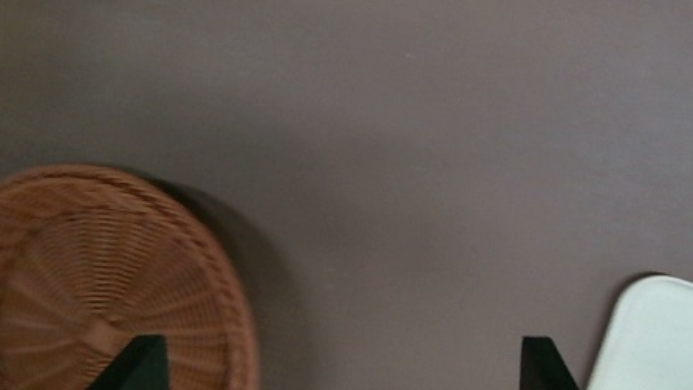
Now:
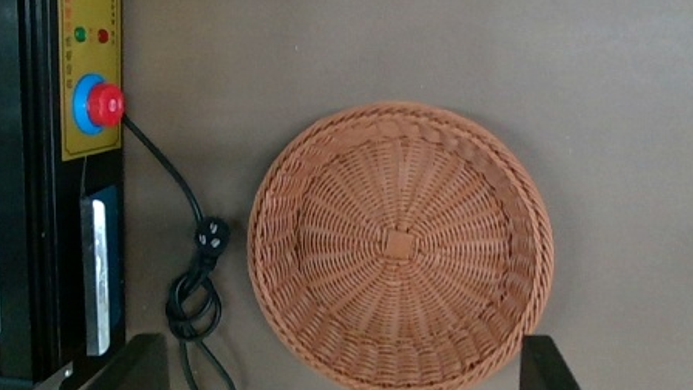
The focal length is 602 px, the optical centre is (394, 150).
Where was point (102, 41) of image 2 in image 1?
out of view
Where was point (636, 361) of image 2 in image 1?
out of view
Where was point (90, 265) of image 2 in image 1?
out of view
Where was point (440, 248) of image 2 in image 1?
hidden
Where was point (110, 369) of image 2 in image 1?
on the gripper
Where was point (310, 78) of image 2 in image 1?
[68, 113]
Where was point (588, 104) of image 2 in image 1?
[362, 238]
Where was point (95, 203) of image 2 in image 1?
out of view
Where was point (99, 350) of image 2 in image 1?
out of view
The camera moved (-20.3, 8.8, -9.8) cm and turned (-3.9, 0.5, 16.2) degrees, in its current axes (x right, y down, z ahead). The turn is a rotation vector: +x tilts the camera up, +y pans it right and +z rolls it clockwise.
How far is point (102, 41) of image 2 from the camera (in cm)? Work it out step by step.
Match in image 1: out of view, so can't triangulate
Depth by eye ≈ 57.8 cm
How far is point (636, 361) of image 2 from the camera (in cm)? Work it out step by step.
Match in image 1: out of view, so can't triangulate
Depth by eye ≈ 61.4 cm
